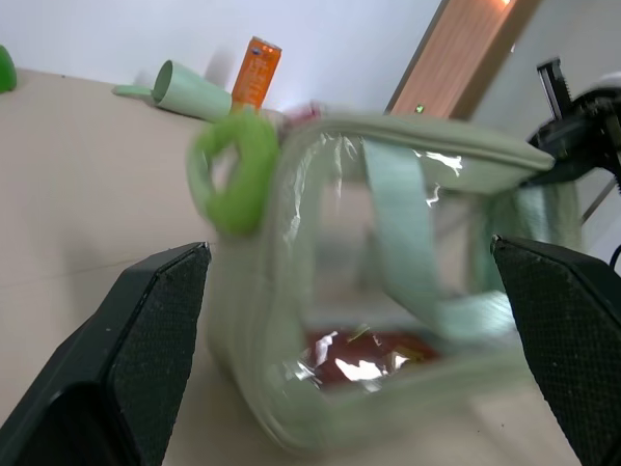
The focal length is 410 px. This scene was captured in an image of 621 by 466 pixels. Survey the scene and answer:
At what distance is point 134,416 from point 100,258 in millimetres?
259

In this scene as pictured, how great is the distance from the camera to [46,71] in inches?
21.56

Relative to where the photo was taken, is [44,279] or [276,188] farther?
[44,279]

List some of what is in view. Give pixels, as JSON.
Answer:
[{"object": "green plush keychain", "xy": [236, 173]}]

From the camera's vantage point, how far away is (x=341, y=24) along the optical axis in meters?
0.847

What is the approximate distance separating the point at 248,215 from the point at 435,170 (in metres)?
0.101

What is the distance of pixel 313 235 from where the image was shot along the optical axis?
0.174m

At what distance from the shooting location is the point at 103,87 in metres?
0.597

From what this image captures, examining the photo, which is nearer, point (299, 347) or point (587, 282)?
point (587, 282)

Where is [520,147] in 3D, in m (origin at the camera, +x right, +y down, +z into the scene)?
(0.125, -0.051, 0.240)

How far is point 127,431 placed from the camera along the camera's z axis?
6.0 cm

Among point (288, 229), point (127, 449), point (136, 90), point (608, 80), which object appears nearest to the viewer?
point (127, 449)

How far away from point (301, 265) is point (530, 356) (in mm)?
101

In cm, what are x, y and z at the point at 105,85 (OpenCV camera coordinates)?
(-30.6, -22.0, 61.0)

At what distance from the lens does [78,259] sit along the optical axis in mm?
281

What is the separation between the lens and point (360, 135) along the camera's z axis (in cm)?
18.2

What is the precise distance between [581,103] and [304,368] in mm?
242

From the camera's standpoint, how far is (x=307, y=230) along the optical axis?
172 mm
